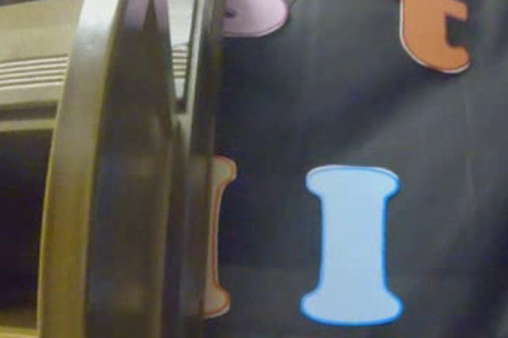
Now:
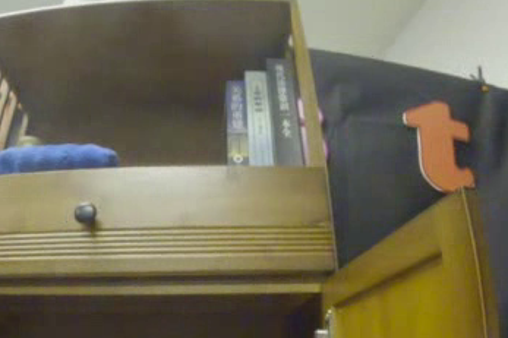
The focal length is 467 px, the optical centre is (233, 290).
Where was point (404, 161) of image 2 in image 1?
[380, 29]
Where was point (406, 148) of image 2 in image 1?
[384, 16]
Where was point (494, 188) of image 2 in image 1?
[494, 74]
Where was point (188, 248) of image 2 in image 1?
[11, 81]
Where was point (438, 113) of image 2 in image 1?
out of view
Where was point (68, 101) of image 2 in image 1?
out of view
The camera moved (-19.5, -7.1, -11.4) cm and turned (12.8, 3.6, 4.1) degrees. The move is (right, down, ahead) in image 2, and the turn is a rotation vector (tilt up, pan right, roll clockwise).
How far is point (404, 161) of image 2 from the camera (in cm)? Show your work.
Same point in image 1: (380, 29)
Lens distortion: too large to triangulate
Depth ≈ 102.3 cm
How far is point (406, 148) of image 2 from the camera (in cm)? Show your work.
Same point in image 1: (384, 16)
Lens distortion: too large to triangulate
Depth ≈ 103.1 cm
